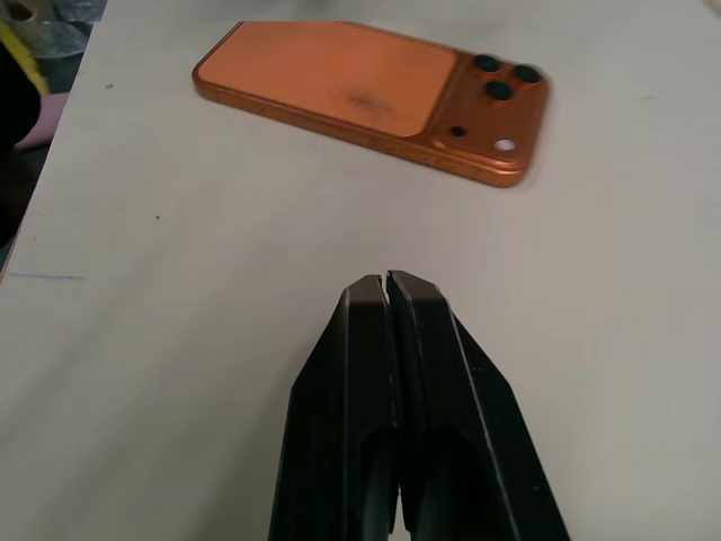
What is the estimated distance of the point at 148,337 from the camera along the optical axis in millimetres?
131

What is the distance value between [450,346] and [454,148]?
123 millimetres

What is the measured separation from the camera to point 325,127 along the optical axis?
0.182 m

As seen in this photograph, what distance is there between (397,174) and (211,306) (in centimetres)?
8.7

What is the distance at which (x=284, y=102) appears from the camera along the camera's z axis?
0.184m

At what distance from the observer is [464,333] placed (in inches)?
2.83

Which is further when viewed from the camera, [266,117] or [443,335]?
[266,117]

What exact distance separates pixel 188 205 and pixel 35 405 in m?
0.078

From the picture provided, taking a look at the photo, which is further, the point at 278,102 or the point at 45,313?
the point at 278,102

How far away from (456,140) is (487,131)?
0.014 m

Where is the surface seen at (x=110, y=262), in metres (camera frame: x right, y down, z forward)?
(-0.080, -0.003, 0.145)

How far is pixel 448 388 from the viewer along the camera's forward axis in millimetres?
60

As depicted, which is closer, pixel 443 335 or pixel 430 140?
pixel 443 335

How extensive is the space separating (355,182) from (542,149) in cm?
8.4

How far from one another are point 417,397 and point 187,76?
19.7 cm

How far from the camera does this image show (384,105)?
185mm

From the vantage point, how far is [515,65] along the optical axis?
0.669 feet

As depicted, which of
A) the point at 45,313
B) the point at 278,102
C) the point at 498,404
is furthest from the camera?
the point at 278,102

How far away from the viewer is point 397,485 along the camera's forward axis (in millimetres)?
62

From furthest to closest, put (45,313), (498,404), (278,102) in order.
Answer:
(278,102)
(45,313)
(498,404)

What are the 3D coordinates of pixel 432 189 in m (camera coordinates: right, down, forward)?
(0.030, -0.031, 0.172)

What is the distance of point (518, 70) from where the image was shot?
0.662ft

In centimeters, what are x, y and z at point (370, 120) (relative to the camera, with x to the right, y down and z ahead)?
(0.6, -6.1, 18.0)
